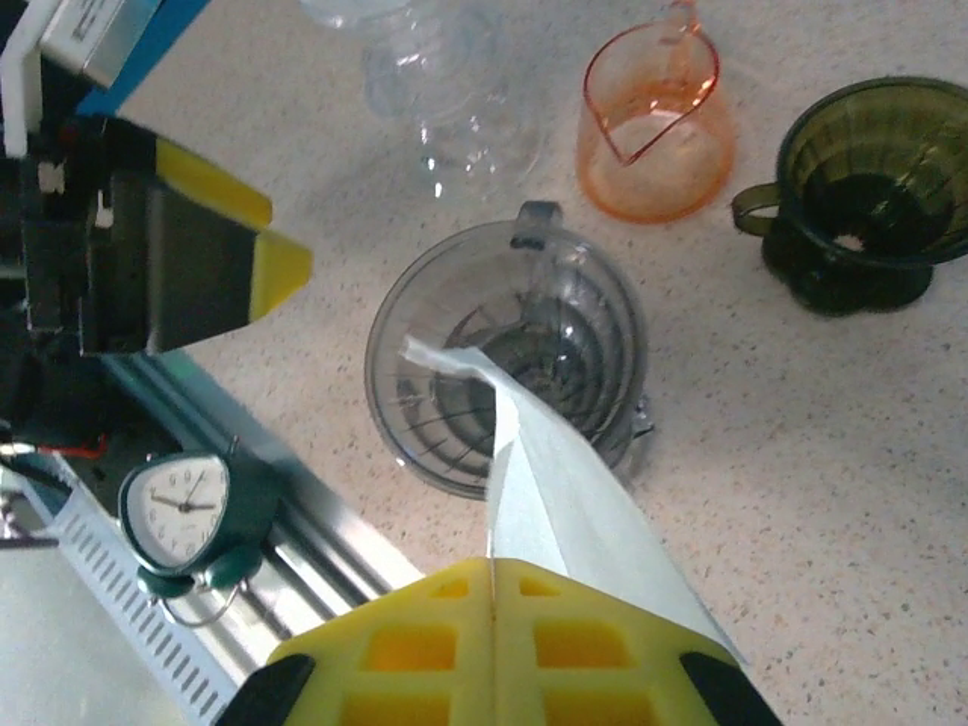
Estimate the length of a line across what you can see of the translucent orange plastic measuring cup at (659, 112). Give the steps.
True size ≈ 10.2 cm
Edge pixels: (580, 130), (725, 99)
Size in pixels = sqrt((725 - 580)^2 + (130 - 99)^2) = 148 px
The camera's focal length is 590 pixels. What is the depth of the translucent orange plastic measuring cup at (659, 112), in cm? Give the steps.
Depth = focal length * true size / size in pixels = 590 * 10.2 / 148 = 40.7 cm
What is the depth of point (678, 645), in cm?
6.4
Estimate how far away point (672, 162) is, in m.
0.408
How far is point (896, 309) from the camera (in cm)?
34.1
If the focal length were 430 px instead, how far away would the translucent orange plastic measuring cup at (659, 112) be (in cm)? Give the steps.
Depth = focal length * true size / size in pixels = 430 * 10.2 / 148 = 29.6 cm
